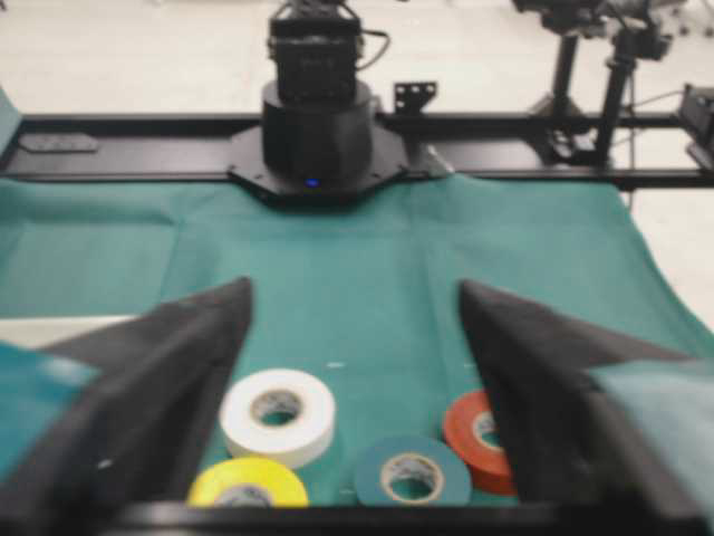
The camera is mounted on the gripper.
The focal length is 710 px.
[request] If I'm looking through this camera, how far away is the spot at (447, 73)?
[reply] 3202 millimetres
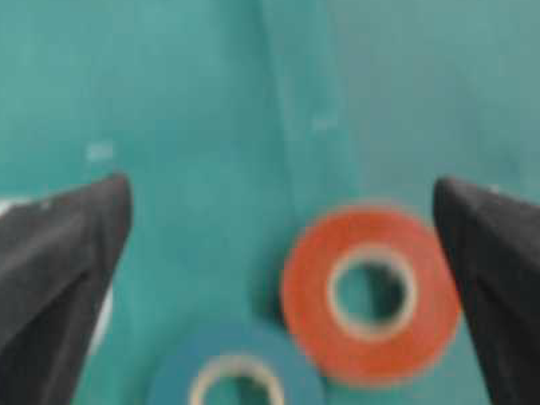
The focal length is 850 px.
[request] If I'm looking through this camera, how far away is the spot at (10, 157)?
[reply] 396 millimetres
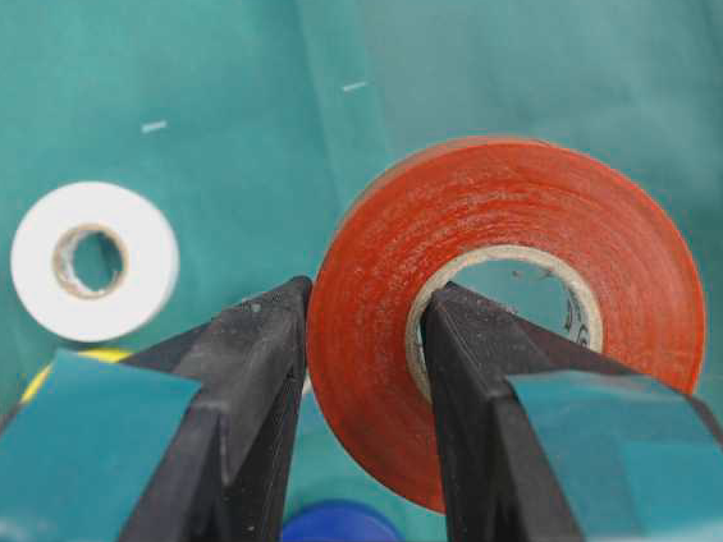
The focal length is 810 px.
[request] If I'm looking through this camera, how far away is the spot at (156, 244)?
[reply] 400 millimetres
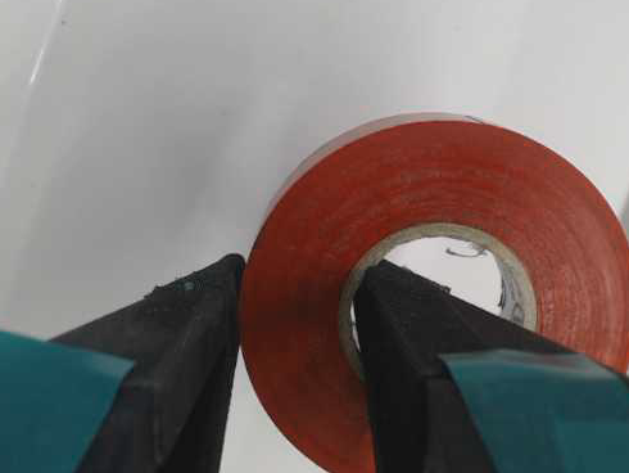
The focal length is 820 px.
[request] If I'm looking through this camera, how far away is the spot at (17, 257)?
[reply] 216 millimetres
